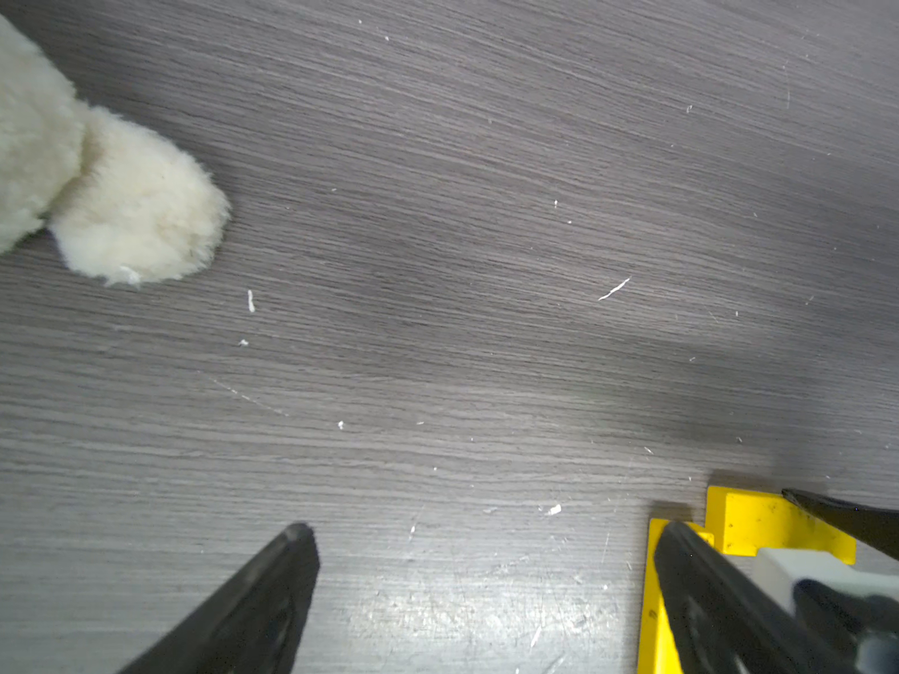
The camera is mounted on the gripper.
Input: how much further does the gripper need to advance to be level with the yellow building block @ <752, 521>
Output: 3.0 in
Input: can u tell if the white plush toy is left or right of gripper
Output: left
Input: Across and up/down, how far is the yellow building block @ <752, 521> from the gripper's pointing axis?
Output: right: 5.8 in, down: 3.5 in
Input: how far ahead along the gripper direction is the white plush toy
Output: 2.8 in
